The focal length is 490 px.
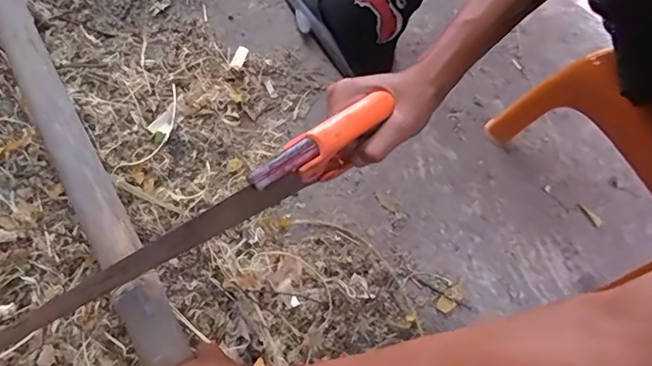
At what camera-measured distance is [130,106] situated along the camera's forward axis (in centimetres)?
67.0

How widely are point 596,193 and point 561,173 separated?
0.055m

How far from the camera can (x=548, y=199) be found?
0.815 meters

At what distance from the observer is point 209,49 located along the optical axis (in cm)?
79.9

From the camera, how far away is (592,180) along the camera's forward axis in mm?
839

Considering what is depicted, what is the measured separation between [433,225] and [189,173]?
0.359 metres

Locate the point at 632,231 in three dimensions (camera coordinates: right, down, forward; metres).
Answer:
(0.430, 0.066, 0.806)

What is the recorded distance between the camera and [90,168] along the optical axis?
50.9 cm

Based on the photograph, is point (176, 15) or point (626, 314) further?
point (176, 15)

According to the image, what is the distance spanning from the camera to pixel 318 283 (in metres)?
0.673

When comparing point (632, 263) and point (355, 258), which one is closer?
point (355, 258)

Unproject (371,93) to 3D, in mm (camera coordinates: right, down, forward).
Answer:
(37, -82, 457)

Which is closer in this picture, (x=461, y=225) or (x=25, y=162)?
(x=25, y=162)

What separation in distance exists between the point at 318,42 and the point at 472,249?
0.417 m

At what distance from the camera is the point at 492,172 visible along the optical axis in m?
0.813

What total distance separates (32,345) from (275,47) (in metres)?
0.584

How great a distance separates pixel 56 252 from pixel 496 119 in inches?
26.11

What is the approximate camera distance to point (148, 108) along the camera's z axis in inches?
26.91

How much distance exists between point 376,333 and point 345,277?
0.078 meters

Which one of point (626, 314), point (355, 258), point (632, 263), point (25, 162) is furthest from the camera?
point (632, 263)

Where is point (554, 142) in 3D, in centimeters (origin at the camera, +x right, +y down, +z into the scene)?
(35.2, -6.8, 85.7)

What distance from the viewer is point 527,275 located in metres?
0.751

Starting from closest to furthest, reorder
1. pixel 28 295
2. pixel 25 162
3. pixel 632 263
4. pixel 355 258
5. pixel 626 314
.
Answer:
pixel 626 314, pixel 28 295, pixel 25 162, pixel 355 258, pixel 632 263
